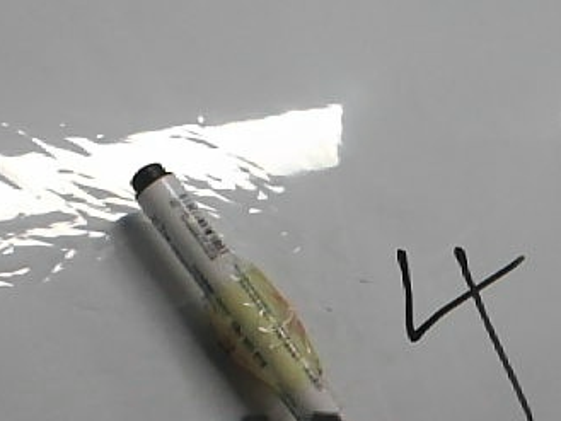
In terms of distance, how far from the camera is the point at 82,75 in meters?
0.310

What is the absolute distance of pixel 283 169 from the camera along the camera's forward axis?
32.1cm

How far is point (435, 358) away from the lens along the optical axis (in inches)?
12.26

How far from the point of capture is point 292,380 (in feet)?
0.894

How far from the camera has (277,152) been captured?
12.72 inches

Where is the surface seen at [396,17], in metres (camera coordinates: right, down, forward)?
(0.051, -0.084, 0.369)

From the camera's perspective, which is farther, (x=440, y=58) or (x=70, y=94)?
(x=440, y=58)

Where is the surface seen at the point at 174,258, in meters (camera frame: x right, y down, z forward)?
(-0.037, 0.017, 0.293)

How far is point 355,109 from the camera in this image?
343 mm

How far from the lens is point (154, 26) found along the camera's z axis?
1.073 feet

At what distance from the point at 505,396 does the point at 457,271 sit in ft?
0.166

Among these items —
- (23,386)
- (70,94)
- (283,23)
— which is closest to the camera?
(23,386)

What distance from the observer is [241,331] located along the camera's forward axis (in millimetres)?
273

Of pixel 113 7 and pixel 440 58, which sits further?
pixel 440 58

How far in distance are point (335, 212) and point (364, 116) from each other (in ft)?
0.152

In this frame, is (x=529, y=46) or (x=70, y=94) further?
(x=529, y=46)

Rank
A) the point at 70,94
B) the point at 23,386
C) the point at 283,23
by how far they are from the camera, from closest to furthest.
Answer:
1. the point at 23,386
2. the point at 70,94
3. the point at 283,23

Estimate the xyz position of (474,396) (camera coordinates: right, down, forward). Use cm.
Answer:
(7.2, 6.9, 31.1)

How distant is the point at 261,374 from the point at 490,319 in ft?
0.336

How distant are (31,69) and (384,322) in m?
0.157

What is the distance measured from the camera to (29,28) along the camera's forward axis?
30.9cm

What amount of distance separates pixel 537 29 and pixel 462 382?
179 mm

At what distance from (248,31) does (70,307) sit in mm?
134
